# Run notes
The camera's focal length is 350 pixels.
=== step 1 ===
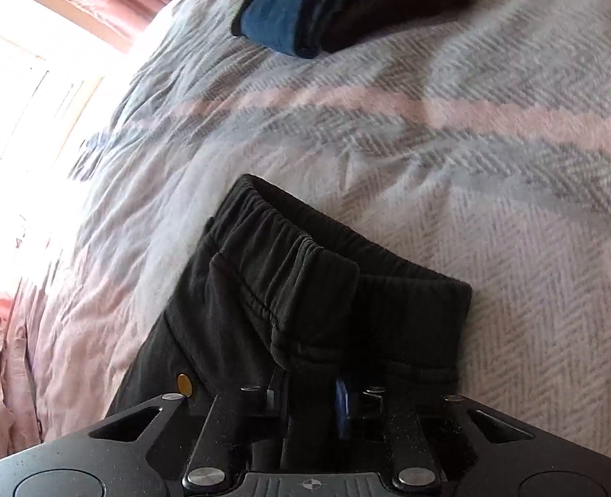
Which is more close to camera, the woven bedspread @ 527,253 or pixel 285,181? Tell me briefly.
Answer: The woven bedspread @ 527,253 is closest.
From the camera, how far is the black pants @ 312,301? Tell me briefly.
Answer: Approximately 14.3 cm.
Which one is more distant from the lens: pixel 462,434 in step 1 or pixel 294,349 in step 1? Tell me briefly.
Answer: I'd go with pixel 294,349 in step 1.
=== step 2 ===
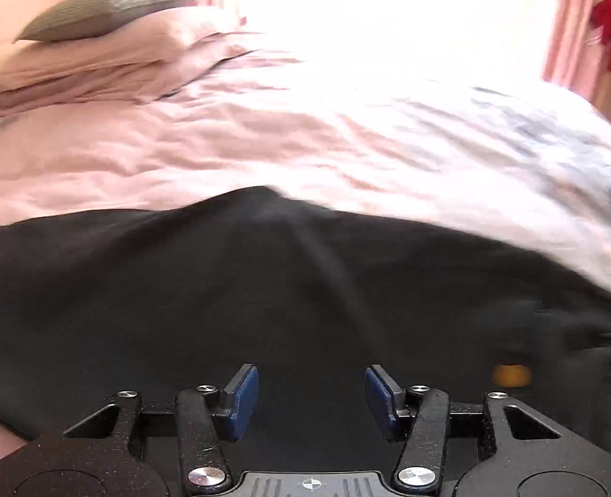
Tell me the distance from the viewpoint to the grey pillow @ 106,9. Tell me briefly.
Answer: The depth is 61.8 cm.
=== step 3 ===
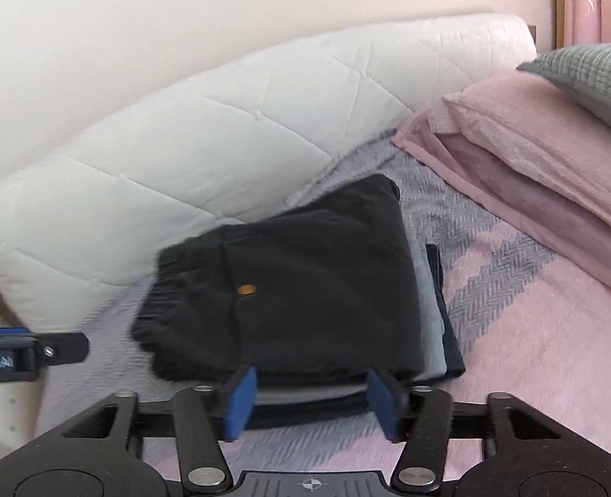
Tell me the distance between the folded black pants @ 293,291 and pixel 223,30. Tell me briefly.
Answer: About 54.3 cm, straight-line.
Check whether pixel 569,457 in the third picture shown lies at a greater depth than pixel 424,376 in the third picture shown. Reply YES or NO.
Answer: NO.
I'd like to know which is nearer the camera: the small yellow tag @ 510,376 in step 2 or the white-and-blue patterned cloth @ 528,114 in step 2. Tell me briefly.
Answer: The small yellow tag, it seems.
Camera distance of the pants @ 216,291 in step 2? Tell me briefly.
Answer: Roughly 22.7 cm.
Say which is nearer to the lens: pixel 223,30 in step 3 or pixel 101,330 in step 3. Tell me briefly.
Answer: Closer: pixel 101,330 in step 3
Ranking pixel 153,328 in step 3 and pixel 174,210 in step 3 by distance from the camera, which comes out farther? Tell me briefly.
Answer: Pixel 174,210 in step 3 is the more distant one.
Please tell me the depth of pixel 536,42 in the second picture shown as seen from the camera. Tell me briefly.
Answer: About 138.8 cm.
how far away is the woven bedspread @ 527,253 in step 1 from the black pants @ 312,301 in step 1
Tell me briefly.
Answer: Roughly 11.3 cm in a straight line.
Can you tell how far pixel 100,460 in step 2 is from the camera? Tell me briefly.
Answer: The depth is 5.3 cm.
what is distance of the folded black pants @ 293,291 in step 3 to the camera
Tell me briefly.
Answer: 32.0 cm, roughly.
